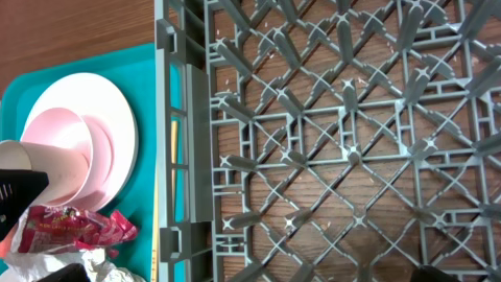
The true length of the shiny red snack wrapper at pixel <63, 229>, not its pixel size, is 130 mm.
